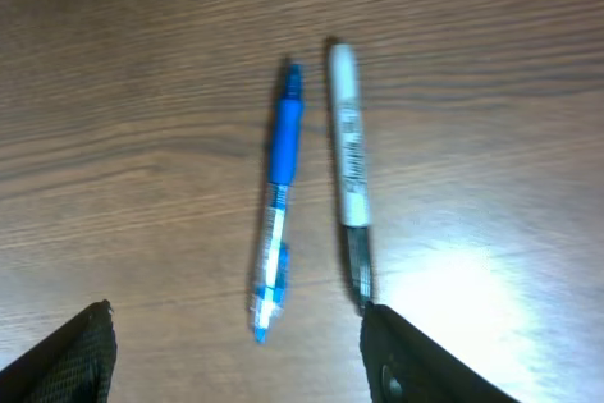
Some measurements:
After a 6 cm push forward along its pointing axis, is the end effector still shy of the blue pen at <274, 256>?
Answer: Yes.
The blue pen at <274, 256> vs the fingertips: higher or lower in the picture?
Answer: Higher.
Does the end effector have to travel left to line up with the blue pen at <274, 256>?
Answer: No.
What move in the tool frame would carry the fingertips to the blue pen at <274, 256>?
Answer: Right by 1.7 cm, down by 5.9 cm, forward by 10.7 cm.
